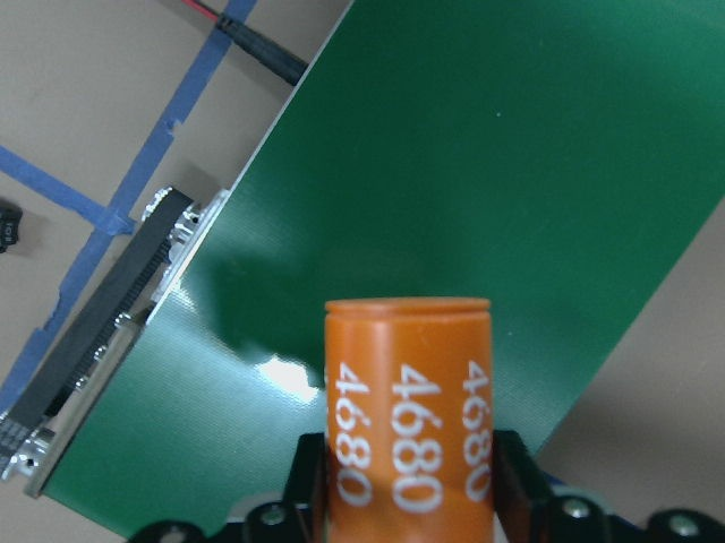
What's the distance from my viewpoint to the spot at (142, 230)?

around 20.5 cm

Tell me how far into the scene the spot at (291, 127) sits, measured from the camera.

around 17.7 cm

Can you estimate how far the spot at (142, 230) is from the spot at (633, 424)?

around 26.5 cm

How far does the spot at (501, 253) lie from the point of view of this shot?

around 19.0 cm

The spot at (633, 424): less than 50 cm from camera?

yep

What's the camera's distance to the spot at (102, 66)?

around 23.5 cm

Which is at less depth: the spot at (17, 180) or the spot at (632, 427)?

the spot at (17, 180)

